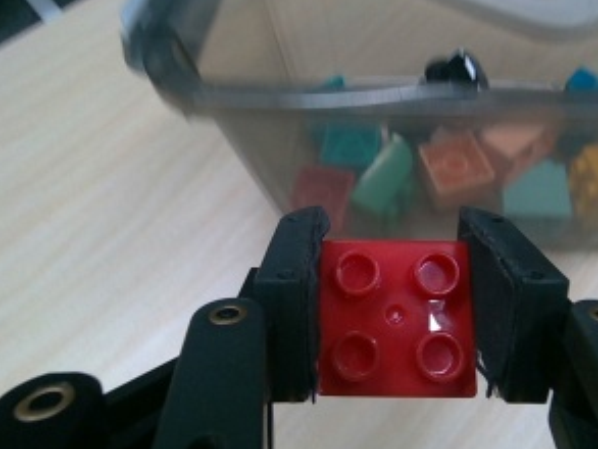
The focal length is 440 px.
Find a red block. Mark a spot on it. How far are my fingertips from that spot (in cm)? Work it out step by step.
Where the fingertips would meet: at (390, 252), depth ≈ 11.4 cm
Red block: at (396, 311), depth ≈ 9.3 cm
Forward = object depth - fingertip depth = 9.3 - 11.4 = -2.1 cm
Right of the fingertips ≈ 0.0 cm
Down from the fingertips ≈ 1.1 cm
Total distance = sqrt(forward^2 + right^2 + down^2) = sqrt((-2.1)^2 + 0.0^2 + 1.1^2) = 2.4 cm
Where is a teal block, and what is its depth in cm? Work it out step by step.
Pixel: (537, 198)
Edges: (505, 190), (568, 190)
Apparent span = 568 - 505 = 63 px
Actual span ≈ 2.5 cm
Distance from the camera = focal length * actual span / apparent span = 440 * 2.5 / 63 = 17.5 cm
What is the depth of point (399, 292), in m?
0.094
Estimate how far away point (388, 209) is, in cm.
21.1
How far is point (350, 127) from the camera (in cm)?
15.2
